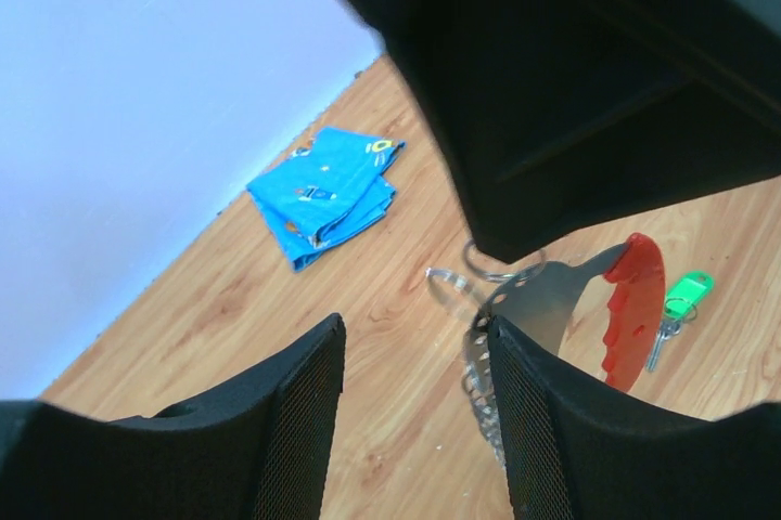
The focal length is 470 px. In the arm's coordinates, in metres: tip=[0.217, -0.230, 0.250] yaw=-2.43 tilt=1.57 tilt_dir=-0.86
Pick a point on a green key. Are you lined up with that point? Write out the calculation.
Green key: pixel (693, 286)
Spot straight below the gripper: (543, 499)
Gap right in the picture ~ 0.137 m
Gap up in the picture ~ 0.139 m
Picture right, in the arm's axes = (cos(yaw), sin(yaw)) = (cos(-2.43), sin(-2.43)) = (-0.757, -0.653)
Picture up, in the arm's axes = (-sin(yaw), cos(yaw)) = (0.653, -0.757)
Move = gap right * picture right + gap up * picture up = 0.137 * (-0.757, -0.653) + 0.139 * (0.653, -0.757) = (-0.013, -0.195) m
Target = tip + move = (0.217, -0.230) + (-0.013, -0.195) = (0.204, -0.425) m
Length of the move = sqrt((-0.013)**2 + (-0.195)**2) = 0.195 m
Lined up (within 0.02 m)? 0.195 >= 0.02, so no
